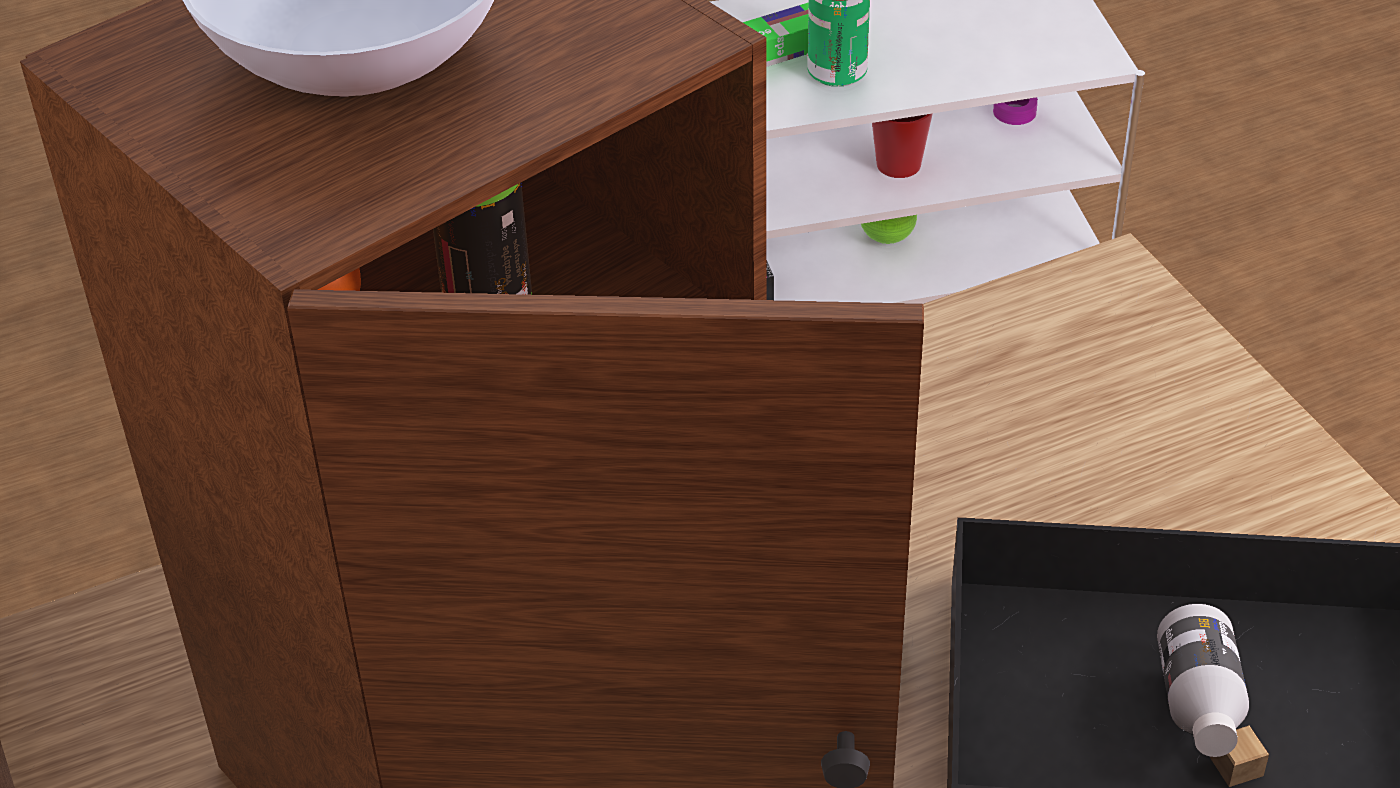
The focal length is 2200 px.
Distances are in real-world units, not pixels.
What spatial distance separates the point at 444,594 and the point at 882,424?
270 millimetres

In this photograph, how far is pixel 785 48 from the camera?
246.5 cm

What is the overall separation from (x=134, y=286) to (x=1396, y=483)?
7.030 ft

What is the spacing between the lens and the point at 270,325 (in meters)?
1.099

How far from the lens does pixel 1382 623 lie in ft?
5.654

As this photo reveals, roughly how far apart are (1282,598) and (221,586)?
83.7 centimetres

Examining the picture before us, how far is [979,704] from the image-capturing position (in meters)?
1.673

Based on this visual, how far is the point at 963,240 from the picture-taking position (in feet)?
8.796

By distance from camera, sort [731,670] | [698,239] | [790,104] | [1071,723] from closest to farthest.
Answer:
[731,670]
[698,239]
[1071,723]
[790,104]

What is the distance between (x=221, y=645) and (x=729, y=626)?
1.429 feet

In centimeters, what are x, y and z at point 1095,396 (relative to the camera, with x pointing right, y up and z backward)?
(34.6, -0.2, -192.1)

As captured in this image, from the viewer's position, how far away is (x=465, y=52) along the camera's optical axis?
47.55 inches

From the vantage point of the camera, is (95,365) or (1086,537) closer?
(1086,537)

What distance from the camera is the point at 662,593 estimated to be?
1.184 metres

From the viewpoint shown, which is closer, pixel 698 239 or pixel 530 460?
pixel 530 460

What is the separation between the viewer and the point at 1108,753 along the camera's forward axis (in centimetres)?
163.8

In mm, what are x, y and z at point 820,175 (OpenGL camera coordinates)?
(140, 254, -2552)
